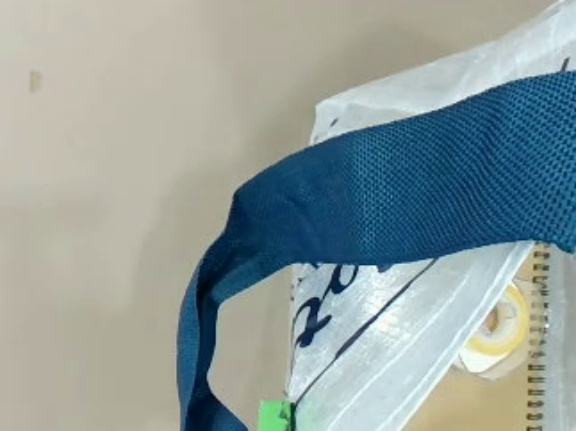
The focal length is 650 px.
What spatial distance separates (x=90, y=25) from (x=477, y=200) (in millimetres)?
321

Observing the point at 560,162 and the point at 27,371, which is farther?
the point at 27,371

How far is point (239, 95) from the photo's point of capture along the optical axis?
0.386 metres

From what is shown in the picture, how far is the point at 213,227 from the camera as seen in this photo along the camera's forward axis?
382 millimetres

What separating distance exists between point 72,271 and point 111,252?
2.6 centimetres

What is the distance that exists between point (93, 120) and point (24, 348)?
0.462ft

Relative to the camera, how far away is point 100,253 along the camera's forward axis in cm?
36.8

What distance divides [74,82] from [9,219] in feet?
0.292

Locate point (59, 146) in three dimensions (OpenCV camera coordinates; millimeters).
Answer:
(-134, -41, 364)

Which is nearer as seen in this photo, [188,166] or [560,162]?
[560,162]

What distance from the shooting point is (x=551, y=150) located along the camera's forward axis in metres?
0.100

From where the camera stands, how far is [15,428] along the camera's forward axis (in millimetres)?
353

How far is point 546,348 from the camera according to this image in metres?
0.368

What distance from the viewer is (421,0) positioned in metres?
0.410

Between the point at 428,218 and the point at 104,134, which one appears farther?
the point at 104,134

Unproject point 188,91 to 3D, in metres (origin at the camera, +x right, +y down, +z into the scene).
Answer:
(-0.060, -0.074, 0.380)

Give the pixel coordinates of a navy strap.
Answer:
(419,186)

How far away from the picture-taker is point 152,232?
0.374 m
